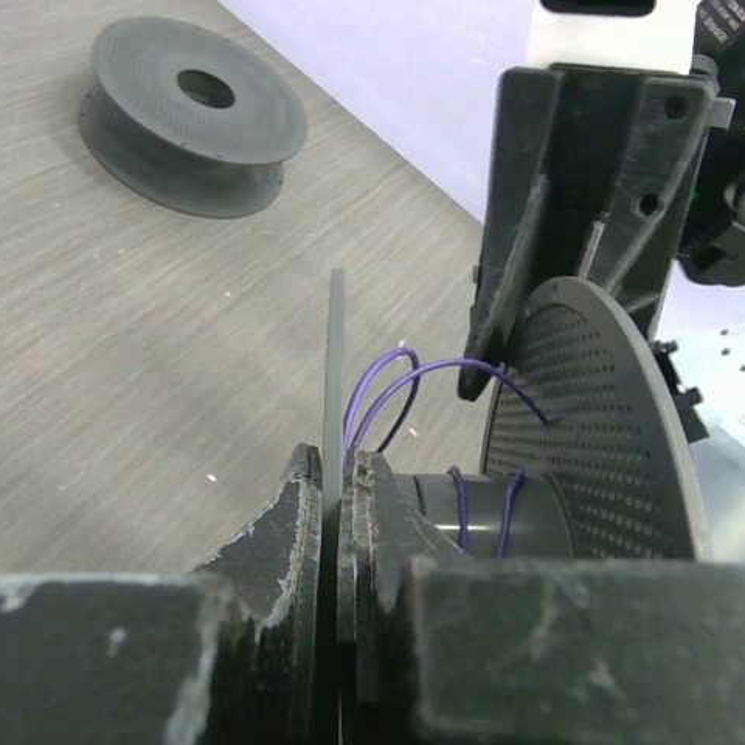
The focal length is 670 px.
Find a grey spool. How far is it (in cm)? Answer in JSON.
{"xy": [191, 112], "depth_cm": 57.7}
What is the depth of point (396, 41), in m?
0.79
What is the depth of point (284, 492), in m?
0.11
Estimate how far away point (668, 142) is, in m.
0.23
